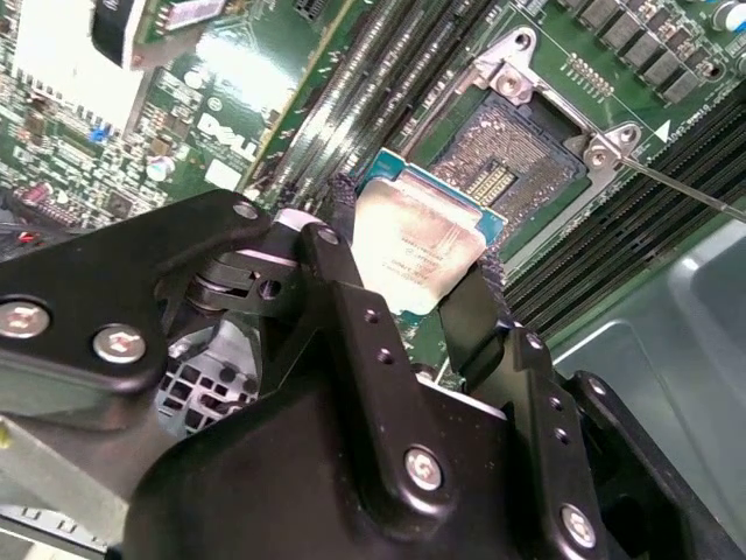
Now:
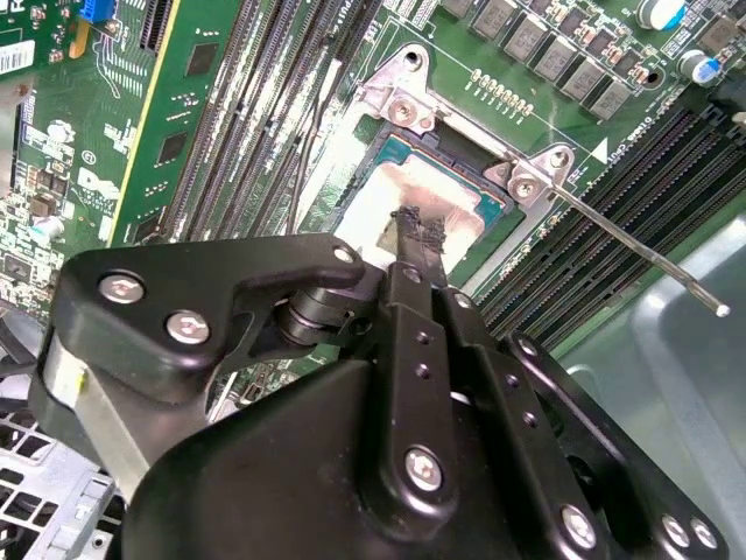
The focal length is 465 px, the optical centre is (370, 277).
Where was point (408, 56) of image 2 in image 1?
[518, 37]
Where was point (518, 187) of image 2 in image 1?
[592, 156]
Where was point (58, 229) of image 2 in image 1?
[169, 169]
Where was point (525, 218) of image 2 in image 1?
[590, 185]
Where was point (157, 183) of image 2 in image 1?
[289, 129]
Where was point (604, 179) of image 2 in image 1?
[662, 155]
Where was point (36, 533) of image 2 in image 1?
hidden
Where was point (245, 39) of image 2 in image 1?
[385, 10]
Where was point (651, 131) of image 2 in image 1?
[707, 117]
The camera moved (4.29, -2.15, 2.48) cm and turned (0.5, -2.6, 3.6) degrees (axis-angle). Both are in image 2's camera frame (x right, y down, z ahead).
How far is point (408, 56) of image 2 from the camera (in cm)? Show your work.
In image 1: (518, 37)
Lens distortion: small
Corrected for the turn = (518, 37) rotated by (-0.5, 2.6, -3.6) degrees = (525, 29)
Shift in x = 525 − 408 = 117 px
Pixels from centre = 525 − 370 = 155 px
Depth = (focal length × move right − pixels from centre × move ahead) ÷ shift = (465 × 4.29 − 155 × 2.48) ÷ 117 = (1994.85 − 384.4) ÷ 117 = 1610.45 ÷ 117 = 13.8 cm
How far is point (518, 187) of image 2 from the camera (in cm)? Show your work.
In image 1: (592, 156)
Lens distortion: small
Corrected for the turn = (592, 156) rotated by (-0.5, 2.6, -3.6) degrees = (610, 143)
Shift in x = 610 − 518 = 92 px
Pixels from centre = 610 − 370 = 240 px
Depth = (focal length × move right − pixels from centre × move ahead) ÷ shift = (465 × 4.29 − 240 × 2.48) ÷ 92 = (1994.85 − 595.2) ÷ 92 = 1399.65 ÷ 92 = 15.2 cm
